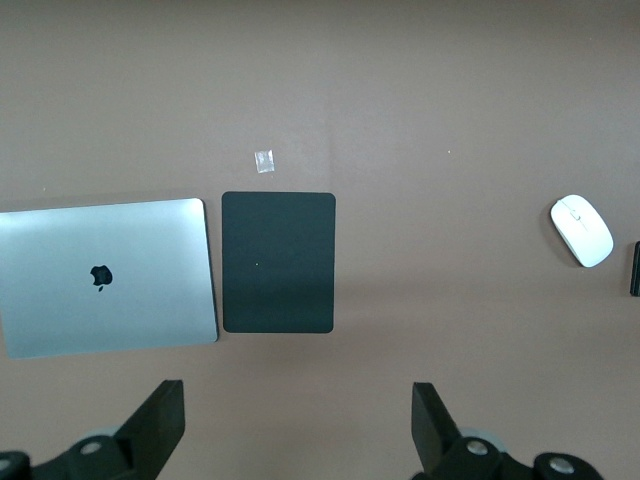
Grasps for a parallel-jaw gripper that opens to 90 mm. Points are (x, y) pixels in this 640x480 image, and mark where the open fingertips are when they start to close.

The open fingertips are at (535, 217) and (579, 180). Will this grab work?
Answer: No

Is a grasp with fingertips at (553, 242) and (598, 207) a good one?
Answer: Yes

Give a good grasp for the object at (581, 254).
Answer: [[556, 245], [601, 213]]

